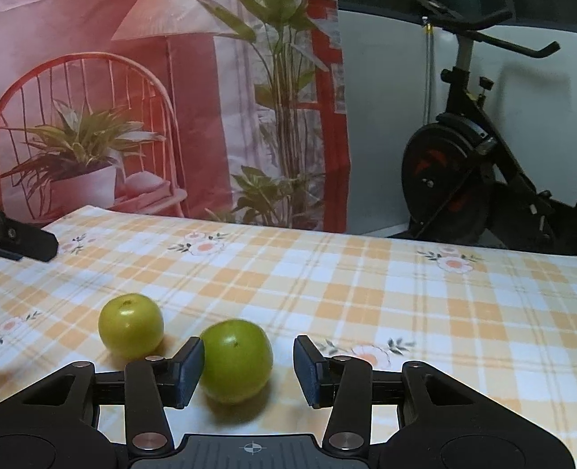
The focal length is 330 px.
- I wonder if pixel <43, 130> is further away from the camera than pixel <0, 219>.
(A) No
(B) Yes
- B
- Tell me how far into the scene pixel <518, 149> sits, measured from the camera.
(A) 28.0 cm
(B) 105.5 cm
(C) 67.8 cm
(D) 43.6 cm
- B
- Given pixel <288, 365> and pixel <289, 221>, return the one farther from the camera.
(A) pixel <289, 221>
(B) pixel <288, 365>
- A
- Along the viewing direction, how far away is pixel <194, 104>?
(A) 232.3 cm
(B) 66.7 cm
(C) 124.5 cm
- B
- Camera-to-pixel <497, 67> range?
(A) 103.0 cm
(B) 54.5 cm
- A
